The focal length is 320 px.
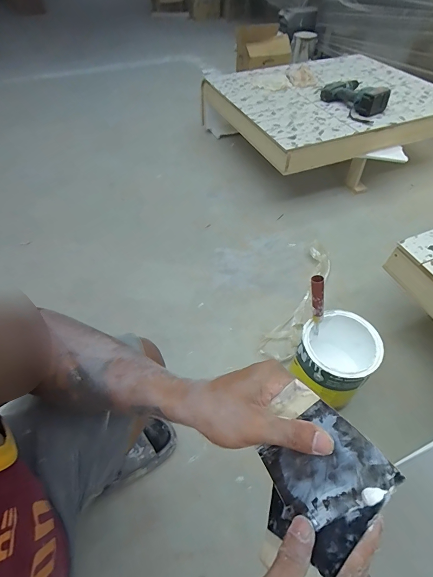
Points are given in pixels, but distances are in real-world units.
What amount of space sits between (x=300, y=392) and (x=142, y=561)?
59.2cm

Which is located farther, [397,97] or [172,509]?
[397,97]

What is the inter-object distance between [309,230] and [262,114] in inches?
19.69

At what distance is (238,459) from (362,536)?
1.775 feet

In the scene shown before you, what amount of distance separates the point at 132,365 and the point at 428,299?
0.725 meters

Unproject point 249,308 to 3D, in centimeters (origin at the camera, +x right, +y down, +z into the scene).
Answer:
(10.5, 6.4, 101.8)

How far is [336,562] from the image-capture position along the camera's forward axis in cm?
23.6

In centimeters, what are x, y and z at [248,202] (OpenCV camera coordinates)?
(13.9, -37.3, 139.2)

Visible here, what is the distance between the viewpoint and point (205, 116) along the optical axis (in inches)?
68.12

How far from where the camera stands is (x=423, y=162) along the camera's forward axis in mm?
1612

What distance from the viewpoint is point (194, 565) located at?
0.611m

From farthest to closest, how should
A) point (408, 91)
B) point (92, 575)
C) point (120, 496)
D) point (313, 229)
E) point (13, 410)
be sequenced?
1. point (408, 91)
2. point (313, 229)
3. point (120, 496)
4. point (92, 575)
5. point (13, 410)

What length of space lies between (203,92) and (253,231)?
0.864m

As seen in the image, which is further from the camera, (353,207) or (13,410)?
(353,207)

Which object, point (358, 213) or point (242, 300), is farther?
point (358, 213)

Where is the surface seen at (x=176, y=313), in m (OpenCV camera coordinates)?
(-0.124, 0.077, 1.008)

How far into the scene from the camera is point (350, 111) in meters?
1.278

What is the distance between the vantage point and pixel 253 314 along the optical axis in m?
1.005

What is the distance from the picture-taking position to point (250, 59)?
192.7 centimetres

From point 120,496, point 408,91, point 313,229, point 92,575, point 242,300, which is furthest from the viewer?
point 408,91

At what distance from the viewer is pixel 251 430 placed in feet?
0.862

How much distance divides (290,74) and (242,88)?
266 mm

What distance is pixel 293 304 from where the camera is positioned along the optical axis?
1.015 meters
